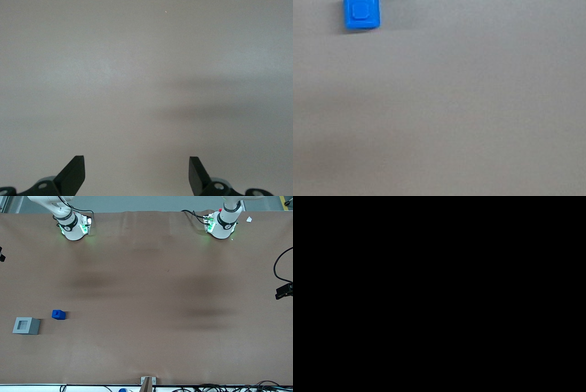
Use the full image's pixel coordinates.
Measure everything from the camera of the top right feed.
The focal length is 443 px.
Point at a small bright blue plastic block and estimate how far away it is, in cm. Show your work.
Location: (363, 13)
Edges: (344, 11), (379, 11)
Span in pixels = 379 − 344 = 35 px
Physical span ≈ 4.7 cm
Depth = focal length × physical span / span in pixels = 443 × 4.7 / 35 = 59.5 cm
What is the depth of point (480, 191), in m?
0.671
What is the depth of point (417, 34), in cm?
65.4
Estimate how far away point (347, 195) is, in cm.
67.4
